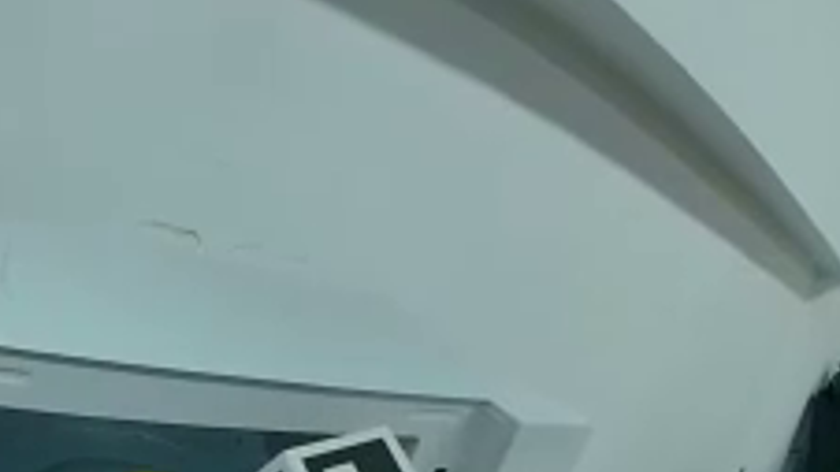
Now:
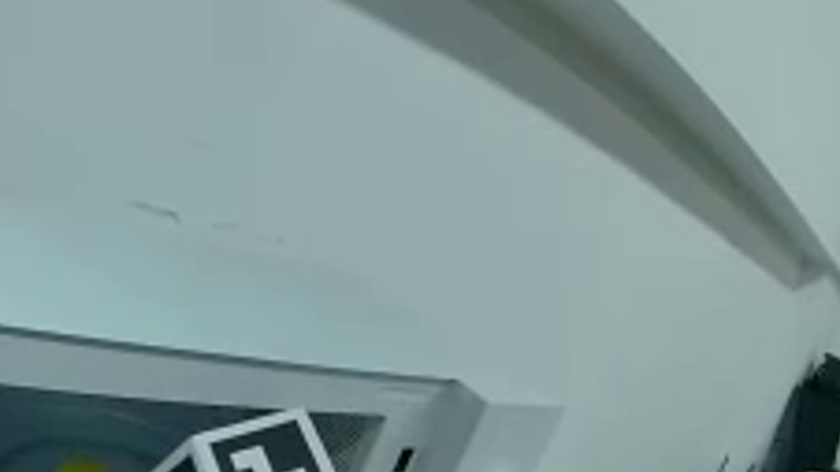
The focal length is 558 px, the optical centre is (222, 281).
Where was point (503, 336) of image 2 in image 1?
[521, 351]
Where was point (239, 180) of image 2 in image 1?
[258, 201]
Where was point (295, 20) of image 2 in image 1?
[311, 41]
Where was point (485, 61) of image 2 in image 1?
[498, 78]
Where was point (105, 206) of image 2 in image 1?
[126, 228]
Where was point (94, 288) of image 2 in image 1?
[129, 312]
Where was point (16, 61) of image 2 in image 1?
[37, 85]
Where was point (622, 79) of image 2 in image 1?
[633, 93]
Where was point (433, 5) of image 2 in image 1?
[446, 24]
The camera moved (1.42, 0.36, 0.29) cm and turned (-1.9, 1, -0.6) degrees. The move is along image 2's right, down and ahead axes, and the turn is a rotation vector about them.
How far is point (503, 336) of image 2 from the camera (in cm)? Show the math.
Same point in image 1: (521, 351)
Lens distortion: too large to triangulate
Depth by eye ≈ 102.7 cm
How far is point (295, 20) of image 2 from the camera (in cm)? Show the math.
Same point in image 1: (311, 41)
Lens distortion: too large to triangulate
Depth by eye ≈ 69.0 cm
